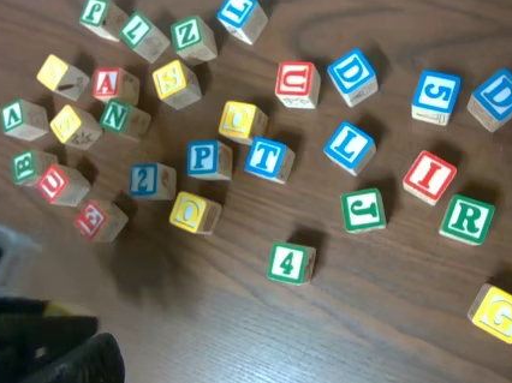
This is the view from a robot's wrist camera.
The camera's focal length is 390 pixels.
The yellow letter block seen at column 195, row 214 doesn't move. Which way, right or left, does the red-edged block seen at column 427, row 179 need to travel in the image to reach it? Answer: left
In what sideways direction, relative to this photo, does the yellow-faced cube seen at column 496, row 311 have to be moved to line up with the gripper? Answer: left
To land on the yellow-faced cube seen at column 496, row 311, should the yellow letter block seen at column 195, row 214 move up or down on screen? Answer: down
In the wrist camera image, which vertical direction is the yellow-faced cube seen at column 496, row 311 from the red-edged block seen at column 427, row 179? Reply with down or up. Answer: down
